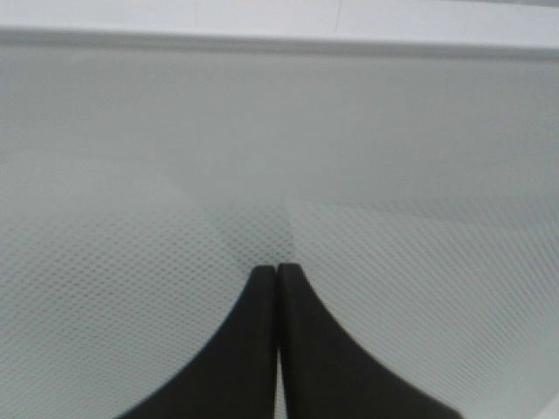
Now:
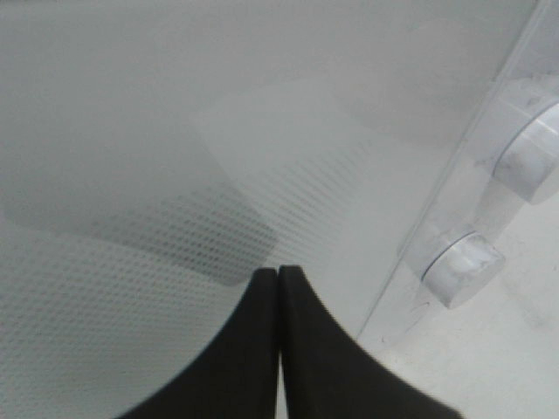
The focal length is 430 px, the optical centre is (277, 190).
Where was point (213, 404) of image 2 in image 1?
on the gripper
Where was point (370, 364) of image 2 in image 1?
on the gripper
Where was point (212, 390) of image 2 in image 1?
on the gripper
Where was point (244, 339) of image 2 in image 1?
on the gripper
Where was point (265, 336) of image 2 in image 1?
on the gripper
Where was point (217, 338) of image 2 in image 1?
on the gripper
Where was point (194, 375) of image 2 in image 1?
on the gripper
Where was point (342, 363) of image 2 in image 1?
on the gripper
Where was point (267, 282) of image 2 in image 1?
on the gripper
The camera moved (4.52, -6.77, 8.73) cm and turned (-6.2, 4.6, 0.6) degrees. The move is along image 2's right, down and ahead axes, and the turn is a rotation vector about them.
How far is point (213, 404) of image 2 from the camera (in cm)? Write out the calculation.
In image 1: it moves with the camera, so can't triangulate
Depth: about 6.1 cm
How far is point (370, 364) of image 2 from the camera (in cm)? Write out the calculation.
In image 1: it moves with the camera, so can't triangulate
Depth: about 7.2 cm
